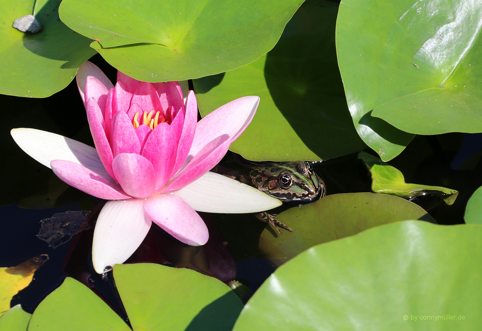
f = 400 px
> What's the depth to the surface at <479, 259> (centimeters)? Digits only.
12
> What's the range from the camera to the green lily pad seen at <334, 221> (centimeters)? Digits only.
17
> How much distance separates the camera from the white outer petal seen at <225, 195> (centimeters)? Digits only.
17
> how far is it the dark floating debris seen at <62, 227> to the white outer petal seen at <225, 195>
Measure in centimeters. Digits only.
7
